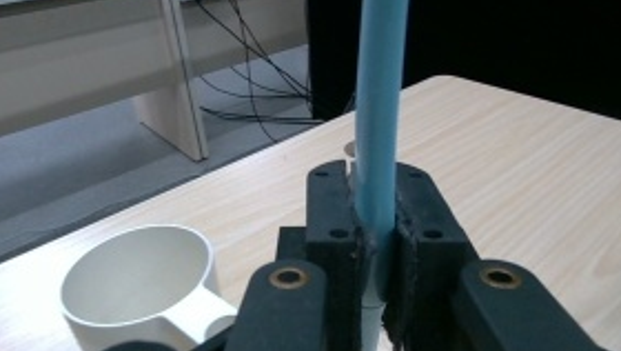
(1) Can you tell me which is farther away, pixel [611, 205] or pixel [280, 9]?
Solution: Pixel [280, 9]
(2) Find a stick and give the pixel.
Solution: [380, 101]
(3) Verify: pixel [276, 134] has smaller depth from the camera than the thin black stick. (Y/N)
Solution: There isn't a thin black stick in this view.
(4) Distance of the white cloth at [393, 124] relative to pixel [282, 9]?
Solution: No white cloth in view, so I can't say.
